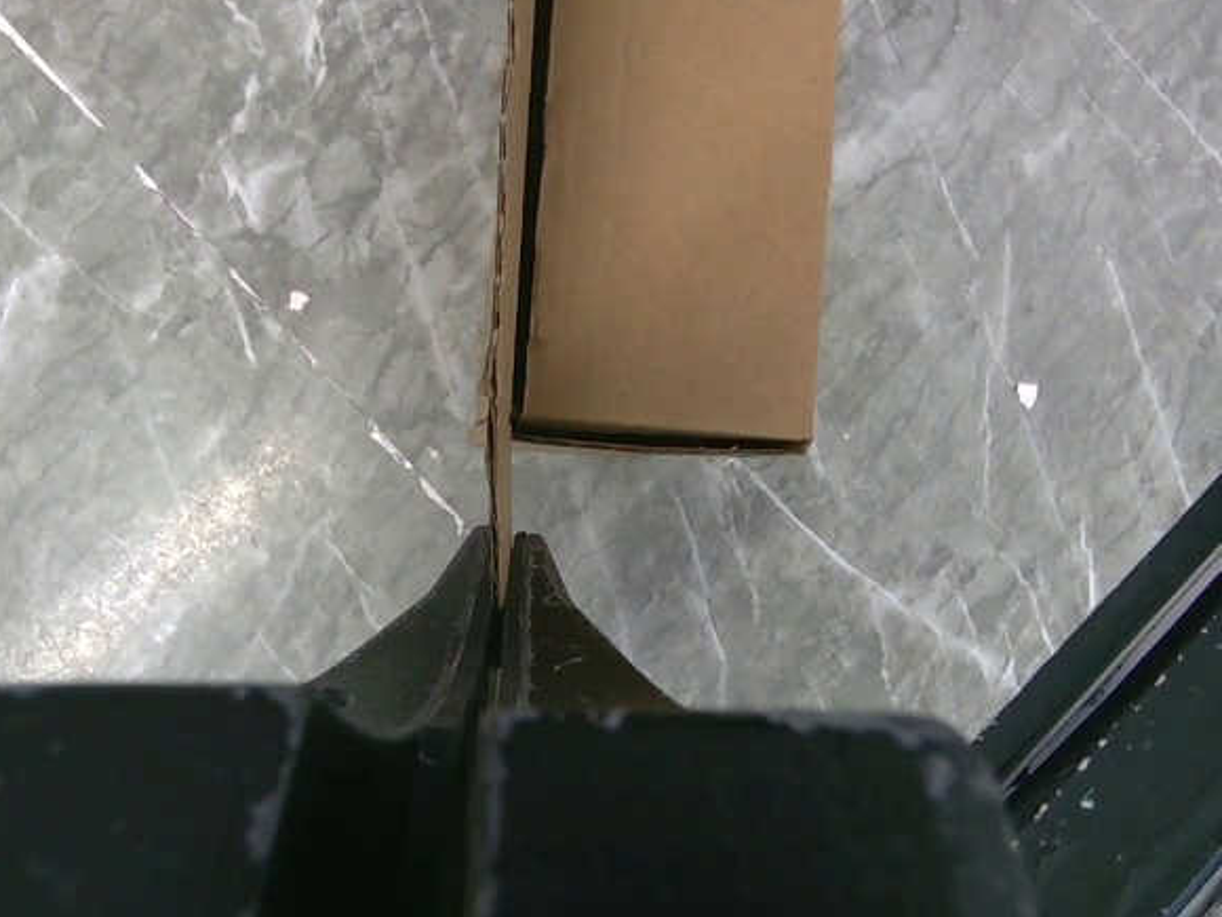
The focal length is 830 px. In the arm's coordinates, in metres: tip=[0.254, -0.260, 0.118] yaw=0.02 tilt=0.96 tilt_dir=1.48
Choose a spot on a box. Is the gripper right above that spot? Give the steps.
Box: pixel (671, 66)
Where the gripper would land: (473, 532)
Gap right in the image ≈ 0.030 m
Gap up in the image ≈ 0.094 m
Image right, in the arm's axes = (cos(yaw), sin(yaw)) = (cos(0.02), sin(0.02)) = (1.000, 0.020)
Image up, in the arm's axes = (-sin(yaw), cos(yaw)) = (-0.020, 1.000)
Move = gap right · image right + gap up · image up = 0.030 · (1.000, 0.020) + 0.094 · (-0.020, 1.000) = (0.028, 0.095) m
Goal = tip + move = (0.254, -0.260) + (0.028, 0.095) = (0.282, -0.165) m
Length of the move = √(0.028² + 0.095²) = 0.099 m
Lined up (within 0.02 m)? 0.099 ≥ 0.02, so no
